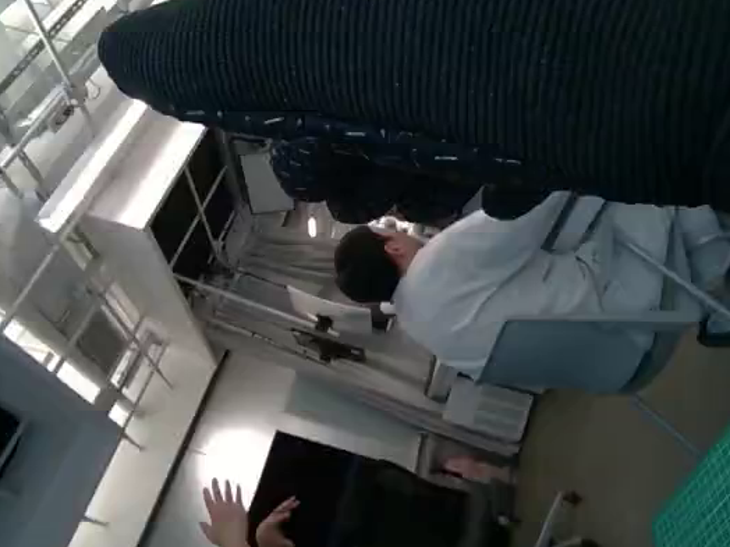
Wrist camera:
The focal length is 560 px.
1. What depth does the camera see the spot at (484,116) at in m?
0.080m
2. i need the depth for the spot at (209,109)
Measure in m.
0.094m
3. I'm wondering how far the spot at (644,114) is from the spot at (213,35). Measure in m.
0.064m
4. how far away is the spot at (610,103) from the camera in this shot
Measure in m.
0.073m
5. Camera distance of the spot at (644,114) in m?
0.072m
